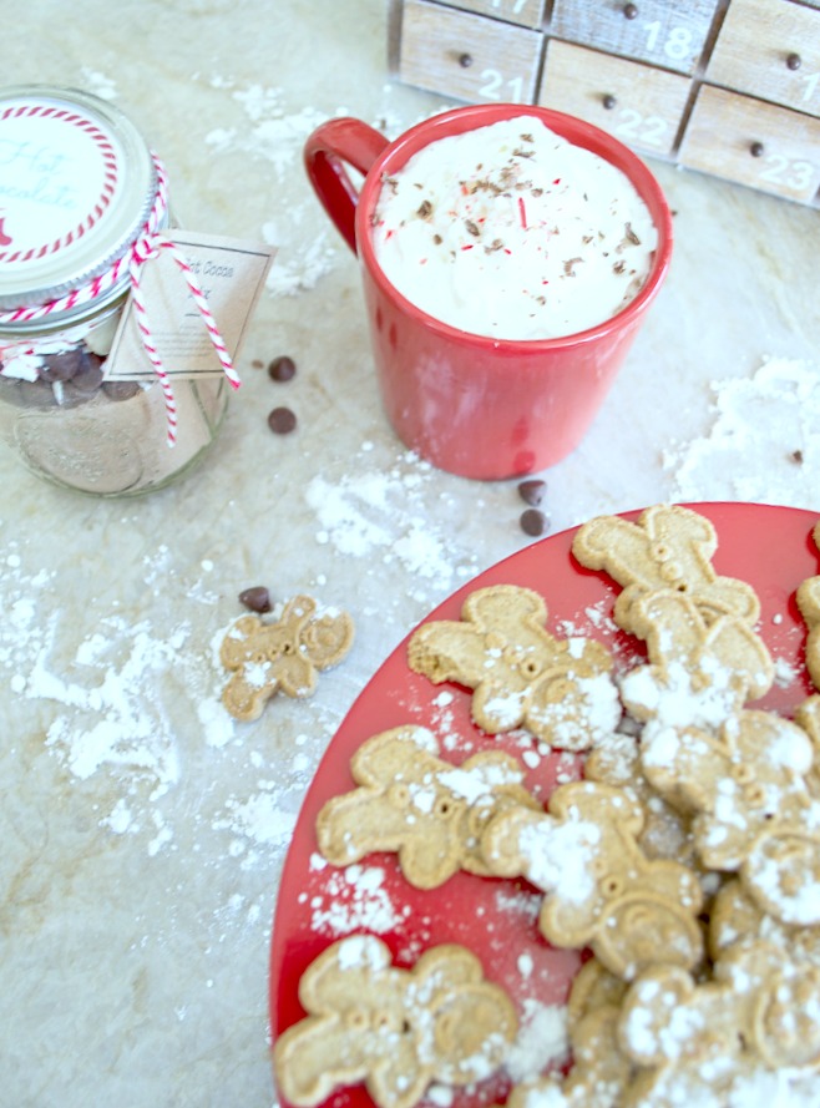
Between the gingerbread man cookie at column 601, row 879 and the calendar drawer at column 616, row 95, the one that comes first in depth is the gingerbread man cookie.
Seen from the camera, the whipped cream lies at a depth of 0.424 m.
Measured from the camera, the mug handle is 0.470 m away.
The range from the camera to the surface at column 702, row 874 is 0.357 m.
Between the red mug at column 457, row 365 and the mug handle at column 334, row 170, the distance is 0.082 m.
